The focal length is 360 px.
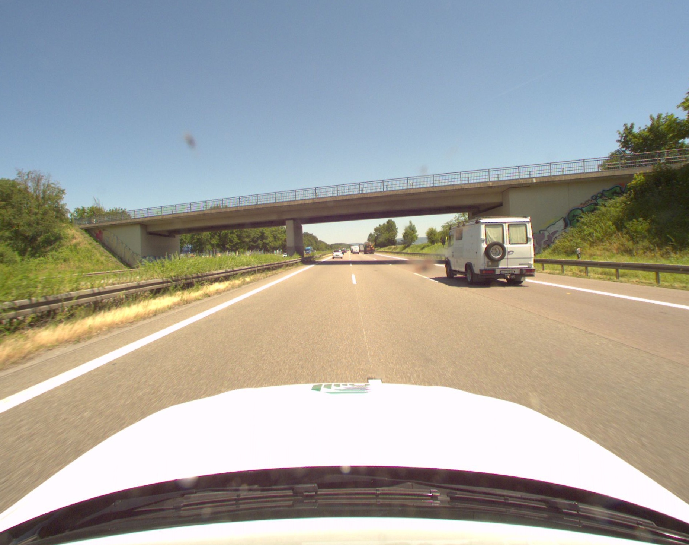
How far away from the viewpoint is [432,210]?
136ft

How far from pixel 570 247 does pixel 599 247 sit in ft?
6.64

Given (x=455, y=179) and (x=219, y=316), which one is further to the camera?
(x=455, y=179)

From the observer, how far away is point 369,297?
1161 cm

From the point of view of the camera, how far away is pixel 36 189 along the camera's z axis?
148ft

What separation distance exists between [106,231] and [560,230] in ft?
179

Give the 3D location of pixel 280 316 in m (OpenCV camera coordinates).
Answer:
(-1.55, 1.01, 8.67)

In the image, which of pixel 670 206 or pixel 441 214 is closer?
pixel 670 206

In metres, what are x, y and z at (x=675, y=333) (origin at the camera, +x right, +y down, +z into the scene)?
(5.47, 0.98, 6.21)

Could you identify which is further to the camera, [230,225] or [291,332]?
[230,225]

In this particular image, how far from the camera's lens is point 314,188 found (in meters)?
37.1

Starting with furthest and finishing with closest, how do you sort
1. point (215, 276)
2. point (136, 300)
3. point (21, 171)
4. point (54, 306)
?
point (21, 171)
point (215, 276)
point (136, 300)
point (54, 306)

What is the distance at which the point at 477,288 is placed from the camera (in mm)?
13400

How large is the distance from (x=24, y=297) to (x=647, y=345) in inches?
422

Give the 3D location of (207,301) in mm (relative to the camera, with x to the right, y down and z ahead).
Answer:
(-4436, 892, 11624)

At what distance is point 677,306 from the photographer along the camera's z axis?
922 cm

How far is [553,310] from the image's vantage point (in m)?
8.64

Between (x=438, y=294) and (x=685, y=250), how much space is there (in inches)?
714

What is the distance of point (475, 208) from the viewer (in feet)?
132

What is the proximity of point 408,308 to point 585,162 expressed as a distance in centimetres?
2827

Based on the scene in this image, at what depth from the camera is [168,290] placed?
12260 mm

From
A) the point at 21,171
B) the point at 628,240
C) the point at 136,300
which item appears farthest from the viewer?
the point at 21,171

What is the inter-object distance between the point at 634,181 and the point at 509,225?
20.5 metres
